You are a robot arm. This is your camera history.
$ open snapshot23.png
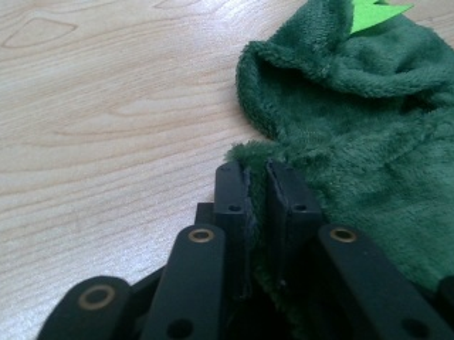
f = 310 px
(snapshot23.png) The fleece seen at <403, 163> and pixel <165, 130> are 84 millimeters apart.
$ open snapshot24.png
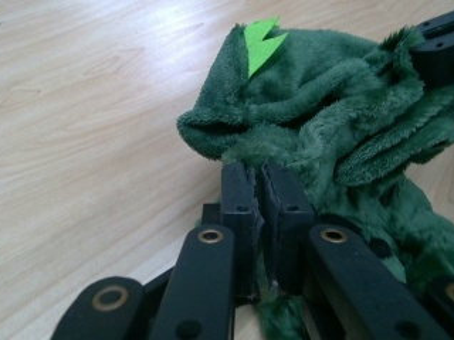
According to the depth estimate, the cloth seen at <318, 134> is 132 millimeters from the camera.
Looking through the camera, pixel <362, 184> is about 175 millimeters away.
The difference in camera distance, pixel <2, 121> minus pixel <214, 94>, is 80 millimeters.
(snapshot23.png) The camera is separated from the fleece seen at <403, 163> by 92 millimeters.
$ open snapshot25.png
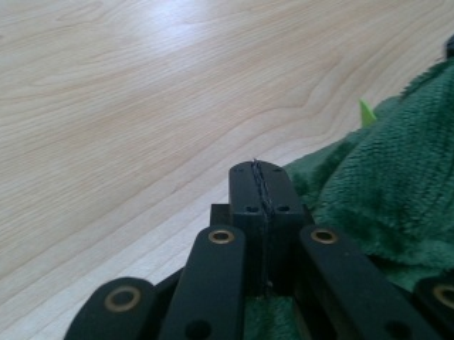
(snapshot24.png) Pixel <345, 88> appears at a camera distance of 150 millimeters.
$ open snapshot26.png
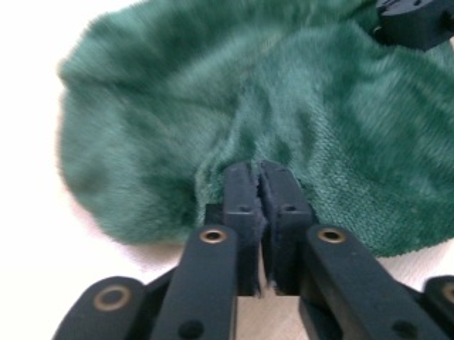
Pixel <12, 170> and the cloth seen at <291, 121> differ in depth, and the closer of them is the cloth seen at <291, 121>.
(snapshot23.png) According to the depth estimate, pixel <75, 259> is 99 millimeters from the camera.
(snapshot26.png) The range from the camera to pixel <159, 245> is 132 millimeters.
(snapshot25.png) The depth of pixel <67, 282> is 142 millimeters.
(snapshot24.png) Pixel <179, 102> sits 258 millimeters from the camera.
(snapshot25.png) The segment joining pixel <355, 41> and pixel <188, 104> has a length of 153 millimeters.
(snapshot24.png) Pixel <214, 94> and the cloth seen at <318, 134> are 54 millimeters apart.
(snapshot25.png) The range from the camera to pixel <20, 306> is 135 millimeters.
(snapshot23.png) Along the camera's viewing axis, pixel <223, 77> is 136 millimeters out.
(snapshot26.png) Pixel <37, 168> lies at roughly 145 millimeters from the camera.
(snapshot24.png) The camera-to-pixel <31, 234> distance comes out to 189 millimeters.
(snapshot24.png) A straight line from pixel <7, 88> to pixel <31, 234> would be 137 millimeters long.
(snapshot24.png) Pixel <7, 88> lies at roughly 249 millimeters from the camera.
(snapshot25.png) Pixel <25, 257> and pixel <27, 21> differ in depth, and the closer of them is pixel <25, 257>.
